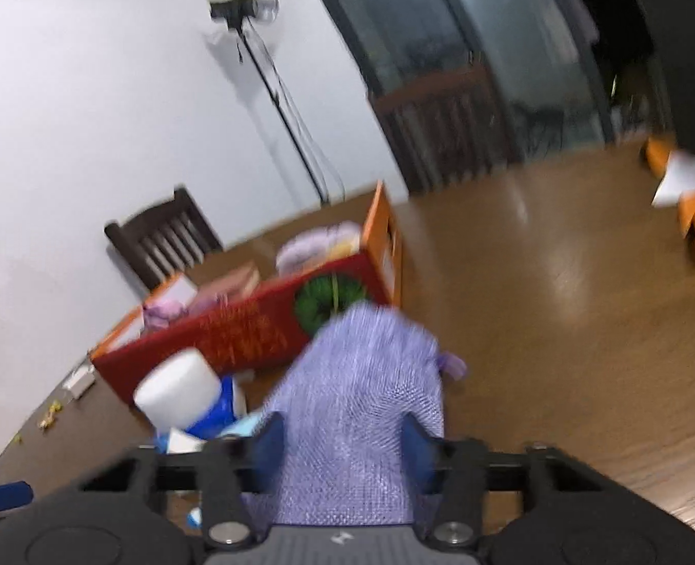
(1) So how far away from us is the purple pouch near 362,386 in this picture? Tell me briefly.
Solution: It's roughly 0.165 metres from the lens.
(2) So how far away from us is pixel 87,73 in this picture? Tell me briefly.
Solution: It's roughly 0.881 metres from the lens.
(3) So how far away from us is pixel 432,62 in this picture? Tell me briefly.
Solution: It's roughly 1.672 metres from the lens.
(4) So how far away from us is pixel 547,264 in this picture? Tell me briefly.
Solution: It's roughly 0.265 metres from the lens.
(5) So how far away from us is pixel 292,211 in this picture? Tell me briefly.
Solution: It's roughly 1.970 metres from the lens.
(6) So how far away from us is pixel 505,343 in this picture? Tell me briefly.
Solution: It's roughly 0.211 metres from the lens.
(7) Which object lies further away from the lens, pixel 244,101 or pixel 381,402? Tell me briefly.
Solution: Pixel 244,101 is the more distant one.
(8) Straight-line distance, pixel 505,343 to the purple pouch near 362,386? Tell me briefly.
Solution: approx 0.099 metres
